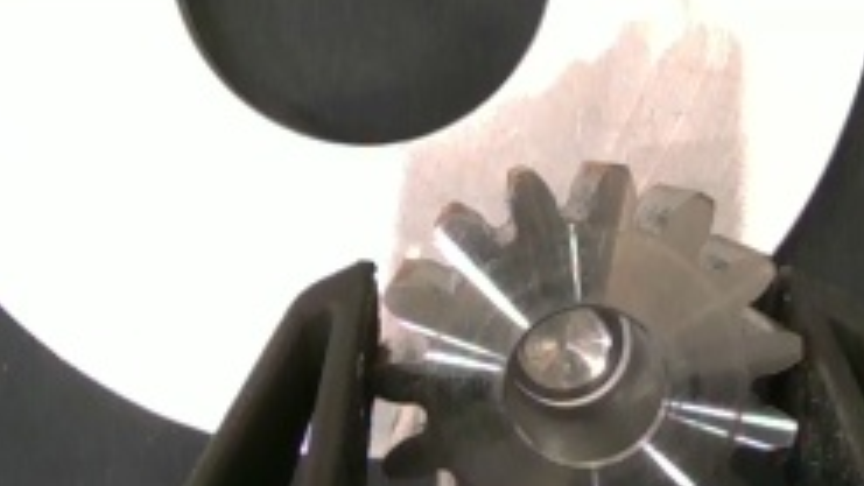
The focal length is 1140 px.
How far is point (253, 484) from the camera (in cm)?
9.4
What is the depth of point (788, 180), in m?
0.156
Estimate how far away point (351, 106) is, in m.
0.158
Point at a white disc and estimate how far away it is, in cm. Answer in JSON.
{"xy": [138, 208], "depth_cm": 15.3}
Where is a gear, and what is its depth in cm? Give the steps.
Pixel: (589, 340)
Edge pixels: (394, 359), (750, 389)
Span in pixels = √((750 − 394)² + (389 − 359)²) = 357 px
Real span ≈ 3.4 cm
Distance = focal length × real span ÷ span in pixels = 1140 × 3.4 ÷ 357 = 10.9 cm
